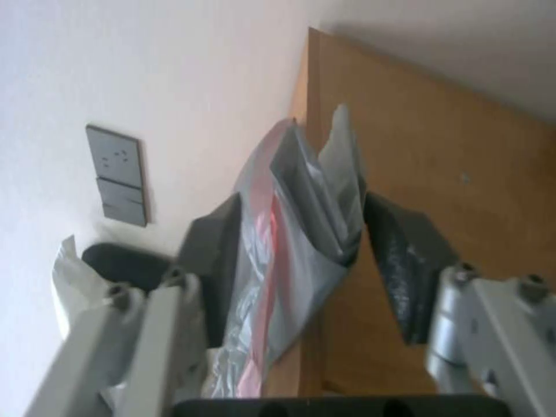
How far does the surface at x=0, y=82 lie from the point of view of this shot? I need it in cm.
45 centimeters
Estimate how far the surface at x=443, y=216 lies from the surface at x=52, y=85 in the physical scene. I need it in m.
0.56 meters
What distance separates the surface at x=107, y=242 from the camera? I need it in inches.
26 inches
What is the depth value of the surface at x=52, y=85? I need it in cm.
44 centimeters
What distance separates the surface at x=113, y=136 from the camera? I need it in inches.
19 inches
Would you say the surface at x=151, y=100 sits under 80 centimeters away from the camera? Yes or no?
Yes
